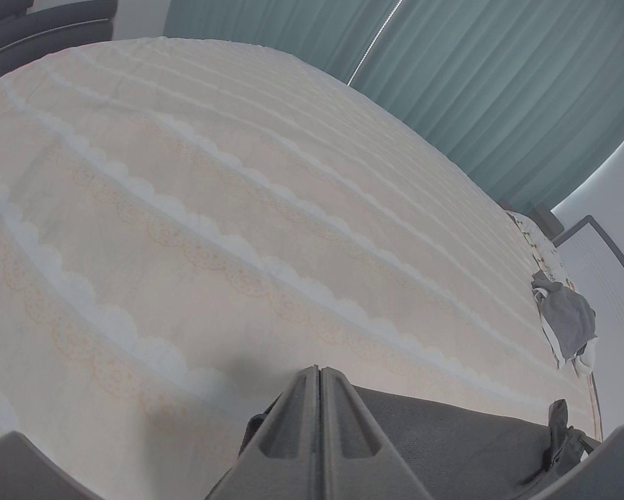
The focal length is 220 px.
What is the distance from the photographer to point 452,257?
273 mm

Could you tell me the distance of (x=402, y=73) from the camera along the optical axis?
1036mm

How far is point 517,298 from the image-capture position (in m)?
0.34

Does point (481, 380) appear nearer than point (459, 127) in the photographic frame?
Yes

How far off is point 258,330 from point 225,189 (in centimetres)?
10.9

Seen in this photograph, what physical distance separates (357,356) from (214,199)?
0.14 metres

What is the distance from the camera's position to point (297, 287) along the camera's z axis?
0.14 meters

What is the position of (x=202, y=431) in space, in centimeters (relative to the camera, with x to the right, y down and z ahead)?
(-4.8, 7.8, 7.1)

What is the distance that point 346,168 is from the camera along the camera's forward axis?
10.61 inches

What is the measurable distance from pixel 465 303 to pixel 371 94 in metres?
1.43

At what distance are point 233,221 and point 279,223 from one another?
0.03 meters

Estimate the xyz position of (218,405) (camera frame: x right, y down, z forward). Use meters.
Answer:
(-0.043, 0.069, 0.081)

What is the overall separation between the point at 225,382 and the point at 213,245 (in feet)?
0.26

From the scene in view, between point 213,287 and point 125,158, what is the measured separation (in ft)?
0.43

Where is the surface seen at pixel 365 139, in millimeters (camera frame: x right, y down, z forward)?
(104, -218, 399)

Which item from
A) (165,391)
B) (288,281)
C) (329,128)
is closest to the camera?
(165,391)

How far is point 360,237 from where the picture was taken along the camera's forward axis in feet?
0.65

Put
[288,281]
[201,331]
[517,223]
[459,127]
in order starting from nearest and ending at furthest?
[201,331] < [288,281] < [517,223] < [459,127]

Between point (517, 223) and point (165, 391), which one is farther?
point (517, 223)

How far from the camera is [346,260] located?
171 mm

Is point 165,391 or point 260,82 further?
point 260,82

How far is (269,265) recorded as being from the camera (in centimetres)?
13.8

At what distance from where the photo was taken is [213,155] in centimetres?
17.8
